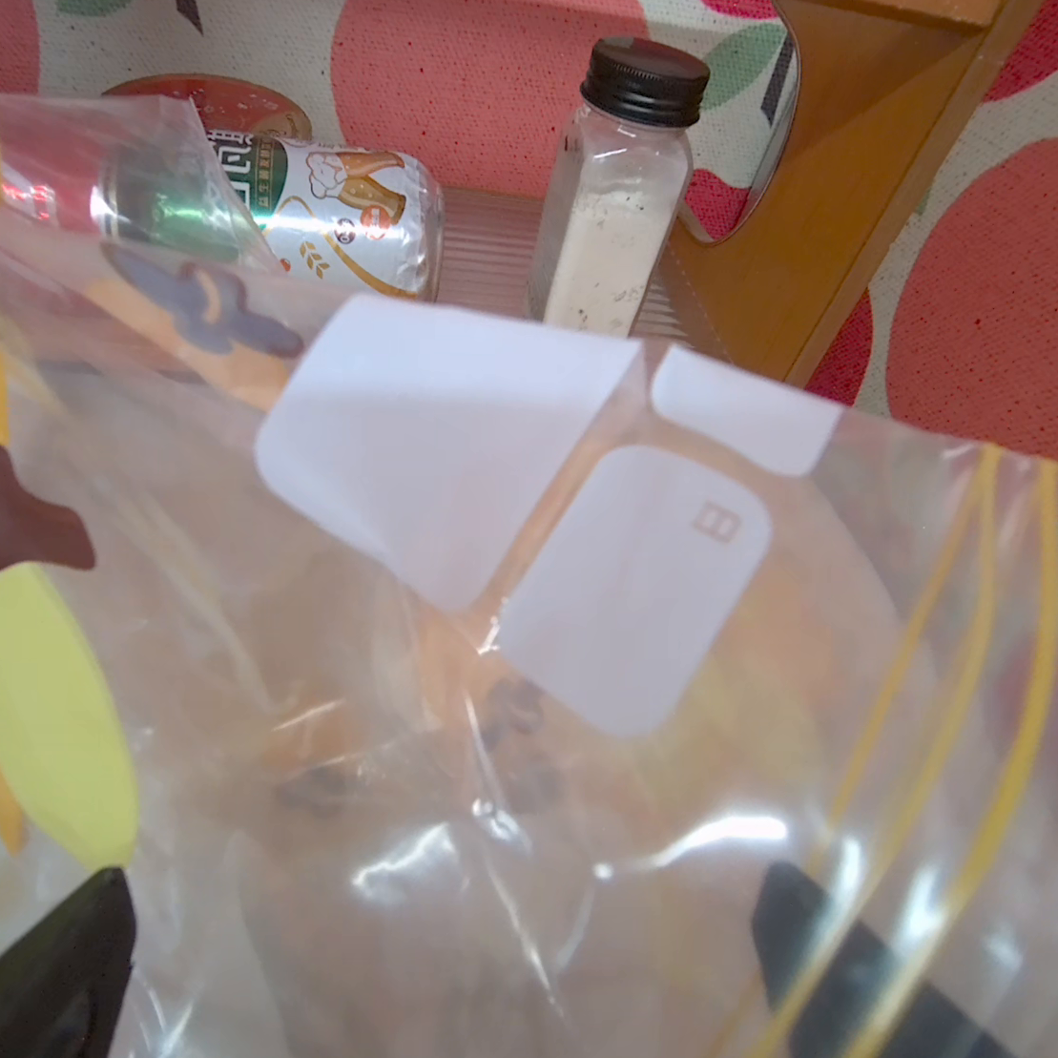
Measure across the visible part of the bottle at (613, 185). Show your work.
Real size ~ 4.8 cm
Edges: (554, 169), (677, 203)
Apparent size = sqrt((677 - 554)**2 + (203 - 169)**2) = 128 px
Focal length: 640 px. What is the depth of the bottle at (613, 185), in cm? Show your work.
Distance = focal length * real size / apparent size = 640 * 4.8 / 128 = 24.0 cm
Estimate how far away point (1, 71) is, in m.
0.357
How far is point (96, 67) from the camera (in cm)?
36.0
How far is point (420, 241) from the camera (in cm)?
23.5
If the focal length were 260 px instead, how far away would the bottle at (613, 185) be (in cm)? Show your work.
Distance = focal length * real size / apparent size = 260 * 4.8 / 128 = 9.8 cm
